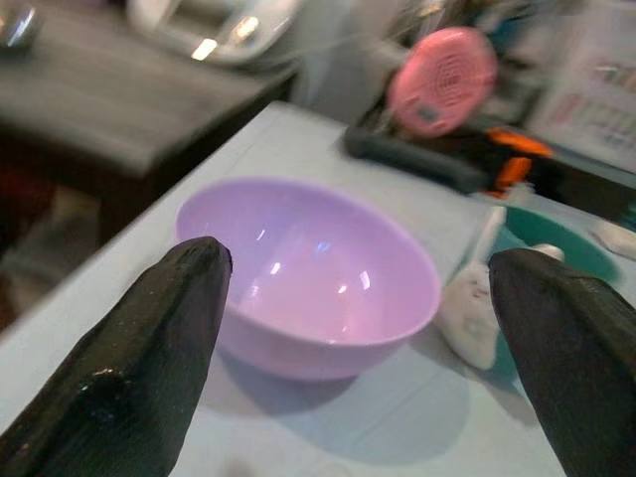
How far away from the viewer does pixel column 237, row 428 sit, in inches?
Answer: Approximately 7.4 inches.
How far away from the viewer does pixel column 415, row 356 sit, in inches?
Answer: Approximately 10.5 inches.
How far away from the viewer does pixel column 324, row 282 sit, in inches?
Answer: Approximately 10.5 inches.
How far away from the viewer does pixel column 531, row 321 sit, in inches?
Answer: Approximately 3.3 inches.
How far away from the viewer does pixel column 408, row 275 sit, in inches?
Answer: Approximately 9.7 inches.
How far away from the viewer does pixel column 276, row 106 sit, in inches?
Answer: Approximately 25.9 inches.
